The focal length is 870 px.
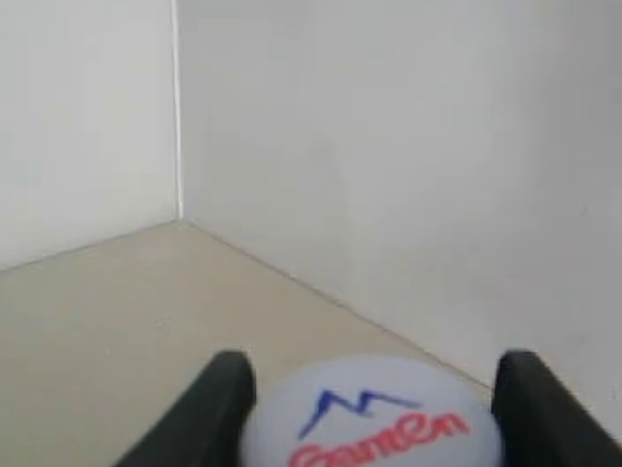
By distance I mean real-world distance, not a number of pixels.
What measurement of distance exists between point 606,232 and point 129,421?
0.368m

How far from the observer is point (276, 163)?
84.6cm

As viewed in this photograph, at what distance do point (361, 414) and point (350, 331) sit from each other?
68.5 cm

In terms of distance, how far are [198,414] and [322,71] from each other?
2.228 feet

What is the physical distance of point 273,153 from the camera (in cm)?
84.6

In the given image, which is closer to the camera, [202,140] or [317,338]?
[317,338]

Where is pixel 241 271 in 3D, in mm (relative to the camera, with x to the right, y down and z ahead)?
(-70, 38, 896)

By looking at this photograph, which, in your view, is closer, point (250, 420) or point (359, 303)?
point (250, 420)

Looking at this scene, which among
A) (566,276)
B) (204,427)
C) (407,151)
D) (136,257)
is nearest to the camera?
(204,427)

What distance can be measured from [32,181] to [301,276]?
0.275m

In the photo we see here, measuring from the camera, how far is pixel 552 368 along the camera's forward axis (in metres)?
0.651

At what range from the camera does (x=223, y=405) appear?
101 millimetres

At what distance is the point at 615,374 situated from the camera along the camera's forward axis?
2.000ft

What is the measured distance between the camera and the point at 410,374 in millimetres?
113

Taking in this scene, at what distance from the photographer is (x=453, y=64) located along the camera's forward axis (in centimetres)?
64.5

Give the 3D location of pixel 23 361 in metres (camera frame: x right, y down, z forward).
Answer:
(-0.229, 0.102, 0.733)

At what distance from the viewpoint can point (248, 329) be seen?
786 mm

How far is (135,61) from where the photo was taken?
2.937ft

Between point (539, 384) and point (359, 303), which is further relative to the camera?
point (359, 303)

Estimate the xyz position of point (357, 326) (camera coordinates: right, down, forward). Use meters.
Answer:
(0.043, 0.084, 0.798)

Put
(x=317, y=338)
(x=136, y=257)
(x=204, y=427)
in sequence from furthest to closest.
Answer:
(x=136, y=257) > (x=317, y=338) > (x=204, y=427)

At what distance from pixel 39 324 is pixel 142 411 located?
0.169 m

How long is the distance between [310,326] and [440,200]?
184mm
